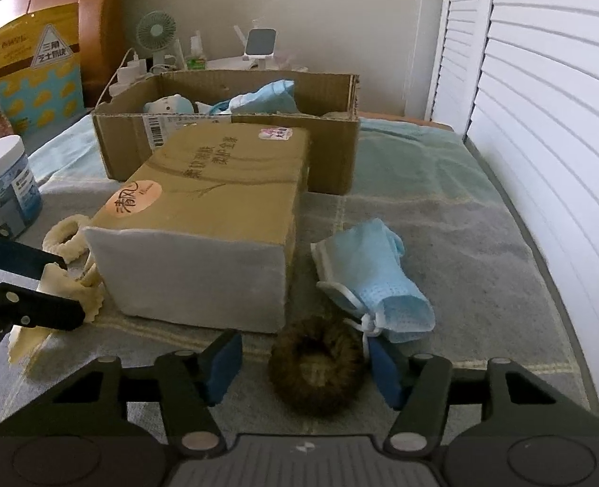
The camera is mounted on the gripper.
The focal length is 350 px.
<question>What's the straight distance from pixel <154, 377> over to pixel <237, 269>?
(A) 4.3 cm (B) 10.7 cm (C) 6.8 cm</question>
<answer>C</answer>
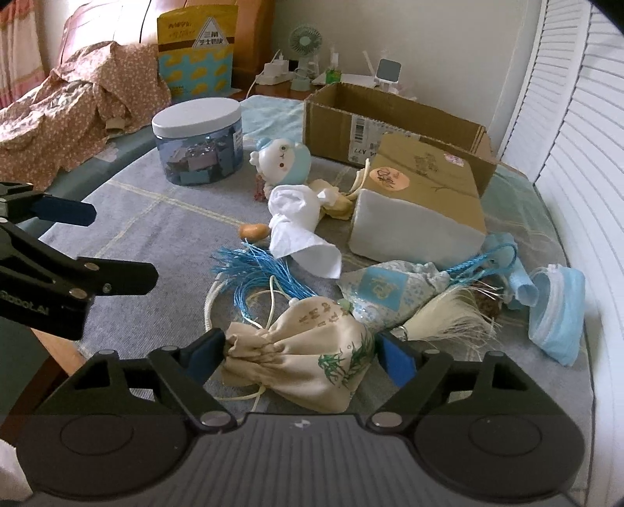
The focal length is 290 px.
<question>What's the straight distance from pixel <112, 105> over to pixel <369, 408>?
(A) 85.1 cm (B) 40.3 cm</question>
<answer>A</answer>
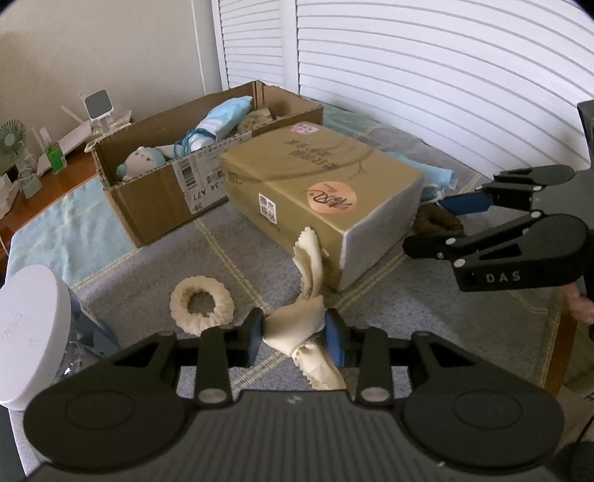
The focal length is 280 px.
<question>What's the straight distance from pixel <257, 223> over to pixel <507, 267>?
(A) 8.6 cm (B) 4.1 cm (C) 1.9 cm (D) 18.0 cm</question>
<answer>D</answer>
